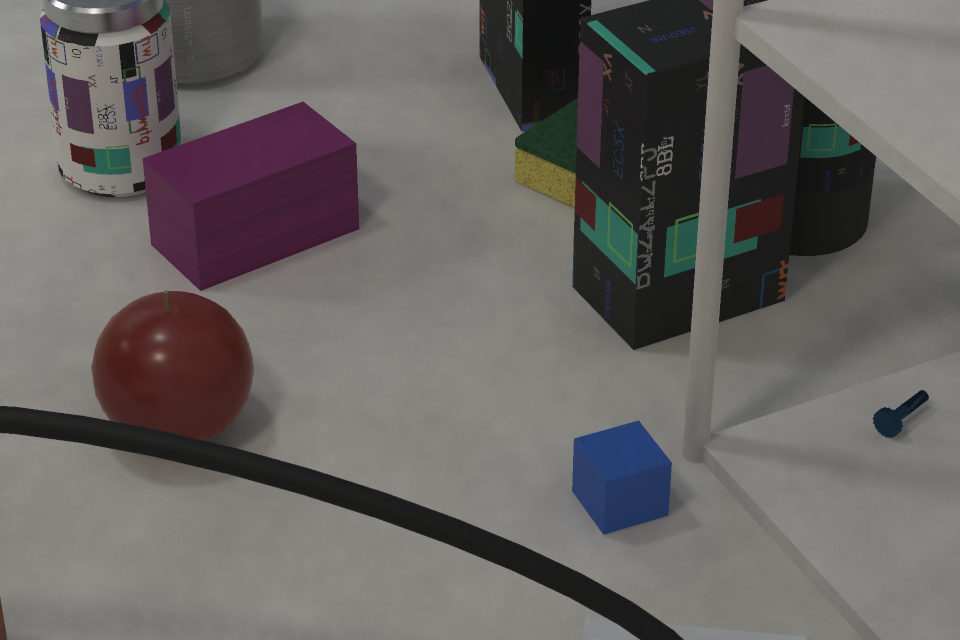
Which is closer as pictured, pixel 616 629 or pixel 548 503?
pixel 616 629

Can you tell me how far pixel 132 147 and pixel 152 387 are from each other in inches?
9.31

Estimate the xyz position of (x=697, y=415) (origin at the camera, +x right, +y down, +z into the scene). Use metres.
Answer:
(0.102, 0.045, 1.090)

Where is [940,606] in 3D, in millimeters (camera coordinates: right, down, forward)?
(200, 124, 1013)

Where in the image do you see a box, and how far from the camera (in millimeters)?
[662,171], 1120 millimeters

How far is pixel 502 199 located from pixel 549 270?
0.072 meters

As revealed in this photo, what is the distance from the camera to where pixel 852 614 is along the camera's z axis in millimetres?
1013

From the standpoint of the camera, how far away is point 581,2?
51.43 inches

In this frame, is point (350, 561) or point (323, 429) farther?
point (323, 429)

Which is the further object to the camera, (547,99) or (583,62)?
(547,99)

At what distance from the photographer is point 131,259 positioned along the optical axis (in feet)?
4.074

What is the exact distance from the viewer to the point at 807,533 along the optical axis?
3.449 feet

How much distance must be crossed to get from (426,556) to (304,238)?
25.3cm

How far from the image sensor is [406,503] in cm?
86.9

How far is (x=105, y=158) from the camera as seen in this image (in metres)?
1.268

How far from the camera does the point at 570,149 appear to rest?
127.7 centimetres

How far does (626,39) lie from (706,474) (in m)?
0.210

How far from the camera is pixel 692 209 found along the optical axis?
1143mm
